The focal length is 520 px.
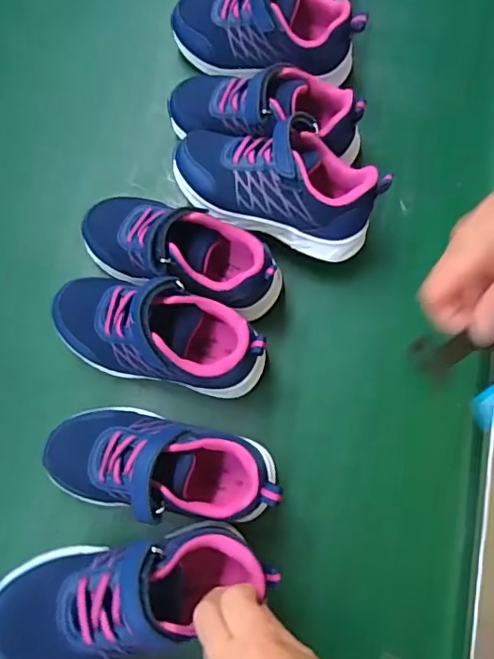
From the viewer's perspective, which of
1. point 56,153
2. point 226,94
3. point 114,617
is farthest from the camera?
point 56,153

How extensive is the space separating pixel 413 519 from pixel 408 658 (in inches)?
3.69

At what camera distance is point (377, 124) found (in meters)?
0.498

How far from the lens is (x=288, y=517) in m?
0.398

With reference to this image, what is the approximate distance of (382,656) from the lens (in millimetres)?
375

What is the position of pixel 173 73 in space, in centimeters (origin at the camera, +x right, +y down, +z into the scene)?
(-7.2, -25.4, 51.6)

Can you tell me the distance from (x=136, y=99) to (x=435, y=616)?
0.514m

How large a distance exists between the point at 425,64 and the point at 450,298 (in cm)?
32.9

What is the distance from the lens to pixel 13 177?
0.488m

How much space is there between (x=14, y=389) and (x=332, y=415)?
30.9cm

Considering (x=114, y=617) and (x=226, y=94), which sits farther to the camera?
(x=226, y=94)

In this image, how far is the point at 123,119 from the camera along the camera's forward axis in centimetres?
50.1

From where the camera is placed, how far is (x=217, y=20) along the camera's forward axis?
468 millimetres

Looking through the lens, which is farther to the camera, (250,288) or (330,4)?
(330,4)

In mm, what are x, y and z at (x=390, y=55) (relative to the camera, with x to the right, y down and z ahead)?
(142, -271, 517)

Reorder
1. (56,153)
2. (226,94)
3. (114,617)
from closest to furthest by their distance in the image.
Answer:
(114,617)
(226,94)
(56,153)

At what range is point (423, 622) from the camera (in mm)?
383

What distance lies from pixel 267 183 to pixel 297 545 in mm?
275

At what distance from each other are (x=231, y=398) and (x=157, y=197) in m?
0.197

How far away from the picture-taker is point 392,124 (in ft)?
1.650

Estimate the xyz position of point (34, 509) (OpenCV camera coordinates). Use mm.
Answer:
(-198, 167, 486)

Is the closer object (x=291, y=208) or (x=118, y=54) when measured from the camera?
(x=291, y=208)

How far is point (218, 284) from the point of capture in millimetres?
396
